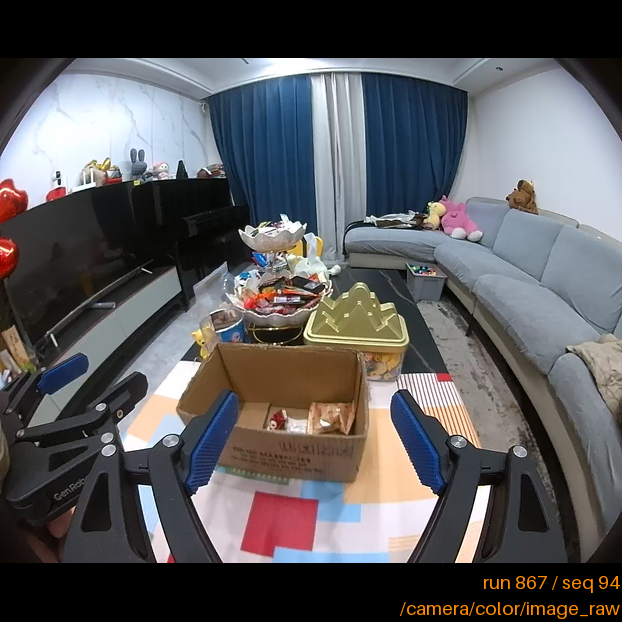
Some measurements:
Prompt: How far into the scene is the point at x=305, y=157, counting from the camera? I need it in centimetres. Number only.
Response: 211.9

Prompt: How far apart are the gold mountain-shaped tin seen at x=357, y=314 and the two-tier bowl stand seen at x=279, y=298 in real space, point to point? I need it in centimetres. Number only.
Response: 22.3

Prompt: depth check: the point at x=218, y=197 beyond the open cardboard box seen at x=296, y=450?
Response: Yes

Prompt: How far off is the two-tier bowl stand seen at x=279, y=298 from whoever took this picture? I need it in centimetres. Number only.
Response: 58.5

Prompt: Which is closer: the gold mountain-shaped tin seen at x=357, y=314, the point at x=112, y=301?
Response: gold mountain-shaped tin seen at x=357, y=314

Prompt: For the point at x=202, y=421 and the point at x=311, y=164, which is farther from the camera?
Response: point at x=311, y=164

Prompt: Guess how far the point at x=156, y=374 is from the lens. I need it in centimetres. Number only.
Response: 111.4

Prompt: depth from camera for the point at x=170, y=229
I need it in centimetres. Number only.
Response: 145.6

